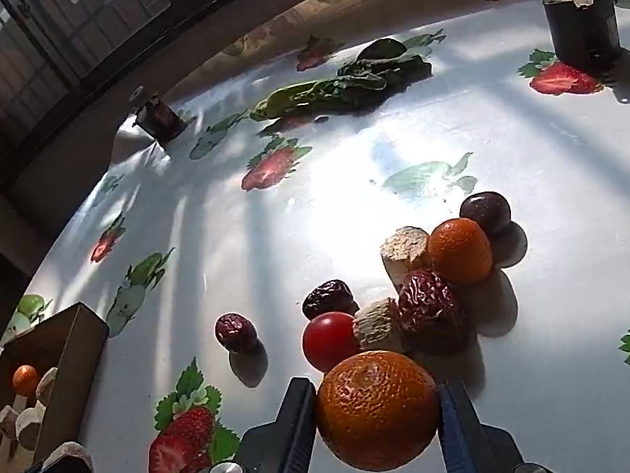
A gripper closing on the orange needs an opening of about 3.3 centimeters.
